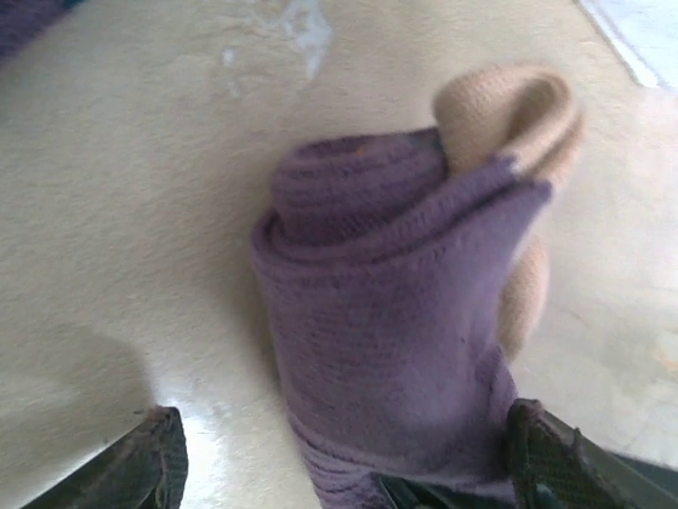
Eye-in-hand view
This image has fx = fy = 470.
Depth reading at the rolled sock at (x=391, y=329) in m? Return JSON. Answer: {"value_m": 0.08}
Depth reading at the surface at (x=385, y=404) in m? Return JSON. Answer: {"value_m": 0.08}
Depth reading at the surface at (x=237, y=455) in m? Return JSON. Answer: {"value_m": 0.12}
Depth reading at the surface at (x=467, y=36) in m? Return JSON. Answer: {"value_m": 0.14}
